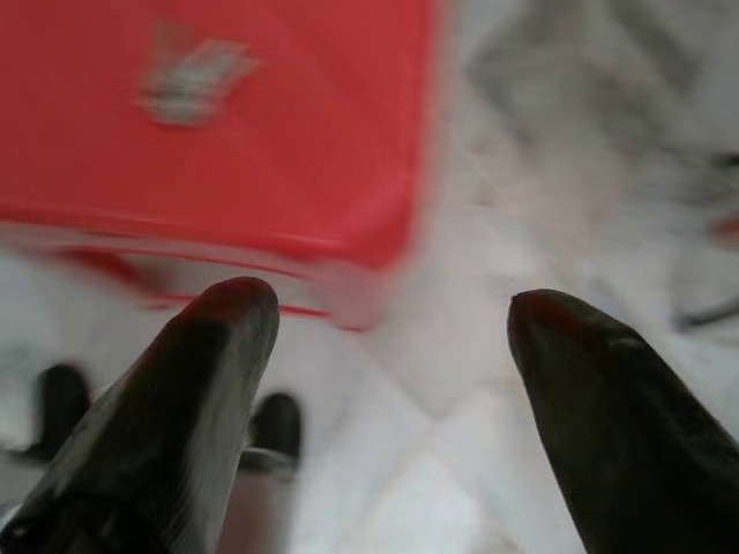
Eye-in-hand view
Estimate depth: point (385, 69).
About 0.208 metres.
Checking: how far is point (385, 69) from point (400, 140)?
About 0.033 metres.
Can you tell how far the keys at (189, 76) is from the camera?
About 0.202 metres.
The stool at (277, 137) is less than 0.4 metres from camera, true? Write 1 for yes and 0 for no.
1
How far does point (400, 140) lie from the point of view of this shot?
About 0.207 metres.
